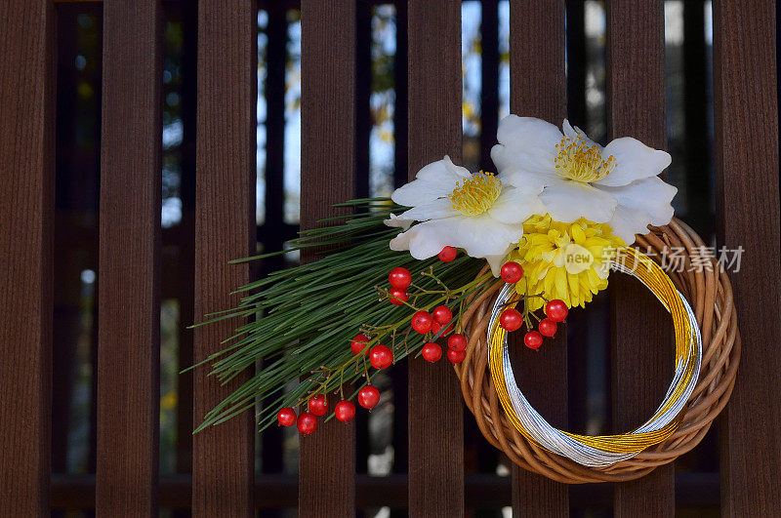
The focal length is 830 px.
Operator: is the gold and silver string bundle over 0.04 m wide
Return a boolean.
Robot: true
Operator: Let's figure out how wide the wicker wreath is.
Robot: 0.114 m
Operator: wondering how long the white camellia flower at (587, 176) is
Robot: 0.074 m
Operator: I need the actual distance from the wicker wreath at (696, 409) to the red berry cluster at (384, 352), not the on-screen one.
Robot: 0.131 m
